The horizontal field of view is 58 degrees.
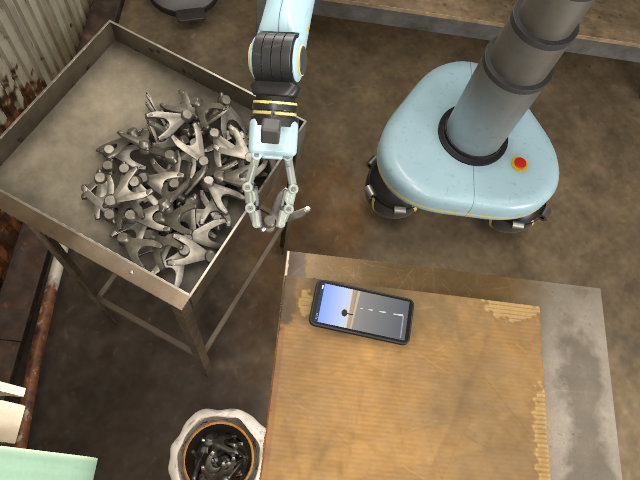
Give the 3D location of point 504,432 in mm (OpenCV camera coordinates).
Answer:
(286, 299, 899)

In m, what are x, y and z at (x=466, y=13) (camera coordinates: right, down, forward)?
(0.453, -0.700, 1.789)

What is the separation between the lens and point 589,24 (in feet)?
5.999

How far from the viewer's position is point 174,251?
101.4 cm

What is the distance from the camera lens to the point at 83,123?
1093mm

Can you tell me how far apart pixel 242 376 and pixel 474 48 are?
139.2 cm

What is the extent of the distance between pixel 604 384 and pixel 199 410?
882 millimetres

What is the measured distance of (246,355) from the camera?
5.098 feet

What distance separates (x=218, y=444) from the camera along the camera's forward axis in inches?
53.13

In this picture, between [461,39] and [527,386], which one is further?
[461,39]

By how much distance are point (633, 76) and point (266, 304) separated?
157.0cm

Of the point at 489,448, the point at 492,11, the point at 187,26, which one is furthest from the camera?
the point at 187,26

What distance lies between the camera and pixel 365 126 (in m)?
1.882

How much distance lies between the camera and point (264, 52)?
2.559 feet

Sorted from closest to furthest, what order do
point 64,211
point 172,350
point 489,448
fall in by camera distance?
point 489,448 < point 64,211 < point 172,350

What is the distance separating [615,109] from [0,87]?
1910 millimetres

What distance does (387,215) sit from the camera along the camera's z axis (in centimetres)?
167.4

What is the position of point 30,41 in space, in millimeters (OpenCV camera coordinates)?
(-757, -519, 1515)

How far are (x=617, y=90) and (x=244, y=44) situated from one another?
1323 millimetres

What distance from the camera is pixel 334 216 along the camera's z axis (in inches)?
68.64

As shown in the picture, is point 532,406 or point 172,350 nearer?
point 532,406

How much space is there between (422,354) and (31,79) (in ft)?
4.207

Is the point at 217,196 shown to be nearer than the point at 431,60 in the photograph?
Yes
